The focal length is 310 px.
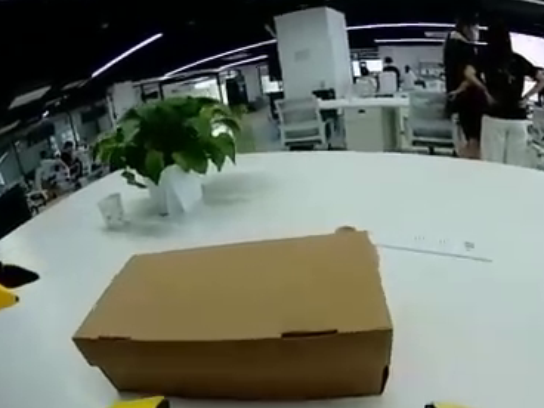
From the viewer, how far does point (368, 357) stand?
208mm

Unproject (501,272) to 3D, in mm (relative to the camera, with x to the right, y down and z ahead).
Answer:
(325, 84, 348)

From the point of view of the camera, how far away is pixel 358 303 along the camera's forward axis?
0.744 ft

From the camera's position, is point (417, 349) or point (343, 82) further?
point (343, 82)

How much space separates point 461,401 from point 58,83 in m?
6.858

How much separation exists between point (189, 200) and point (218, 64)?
19.416 ft

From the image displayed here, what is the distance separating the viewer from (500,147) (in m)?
1.952

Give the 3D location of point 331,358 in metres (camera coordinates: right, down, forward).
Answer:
(0.045, 0.116, 0.213)

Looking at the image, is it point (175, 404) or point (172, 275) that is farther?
point (172, 275)

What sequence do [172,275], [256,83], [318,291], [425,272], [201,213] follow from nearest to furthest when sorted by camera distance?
[318,291]
[172,275]
[425,272]
[201,213]
[256,83]

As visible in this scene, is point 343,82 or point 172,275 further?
point 343,82

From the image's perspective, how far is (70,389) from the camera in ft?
0.925

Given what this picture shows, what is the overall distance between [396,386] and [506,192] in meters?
0.608

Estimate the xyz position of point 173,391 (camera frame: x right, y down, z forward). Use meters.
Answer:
(-0.103, 0.181, 0.260)

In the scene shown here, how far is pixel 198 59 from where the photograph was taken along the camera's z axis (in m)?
5.910

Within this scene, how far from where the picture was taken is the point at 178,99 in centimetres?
69.6

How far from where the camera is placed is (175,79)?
6.044 meters

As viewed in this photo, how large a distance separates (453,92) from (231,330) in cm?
270.8

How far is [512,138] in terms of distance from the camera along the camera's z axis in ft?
6.135

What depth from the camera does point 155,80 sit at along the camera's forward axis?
19.772 ft

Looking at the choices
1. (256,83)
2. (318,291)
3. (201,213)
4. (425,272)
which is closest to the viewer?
(318,291)

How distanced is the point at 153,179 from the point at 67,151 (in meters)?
6.045

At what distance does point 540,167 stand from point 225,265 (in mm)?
2702
